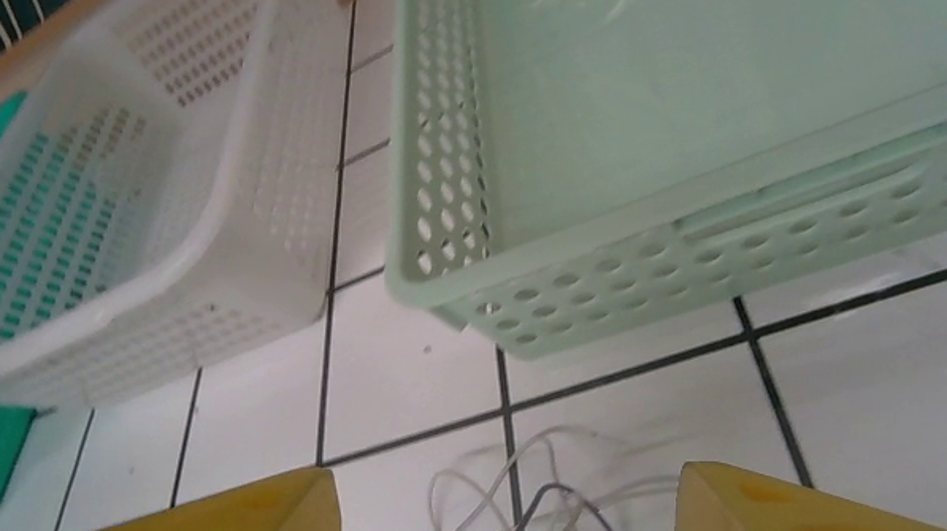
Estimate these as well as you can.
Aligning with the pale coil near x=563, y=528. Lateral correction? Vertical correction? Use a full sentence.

For the TCP to aim directly at the pale coil near x=563, y=528, the required in-plane correction is 23 millimeters to the right and 112 millimeters down.

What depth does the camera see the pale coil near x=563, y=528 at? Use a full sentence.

The camera is separated from the pale coil near x=563, y=528 by 224 millimeters.

